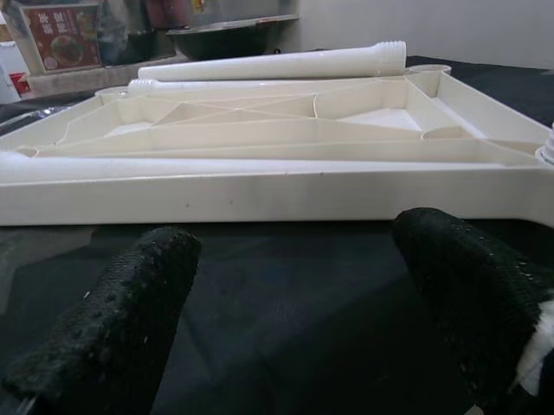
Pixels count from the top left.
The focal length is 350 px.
Which is the closer of the two, the spot at (490, 308) or the spot at (254, 303)? The spot at (490, 308).
what depth is the spot at (185, 360) at 159 mm.
The spot at (33, 314) from the spot at (35, 70), distance? 1164 mm.
Is it the case that the spot at (33, 314) is closer to the camera than the spot at (35, 70)? Write 1 for yes and 0 for no. 1
Is the spot at (151, 245) in excess of 50 mm from the lens? Write 1 for yes and 0 for no. 1
Please tell me the depth of the spot at (465, 366) as seen from the camera. 72 mm.
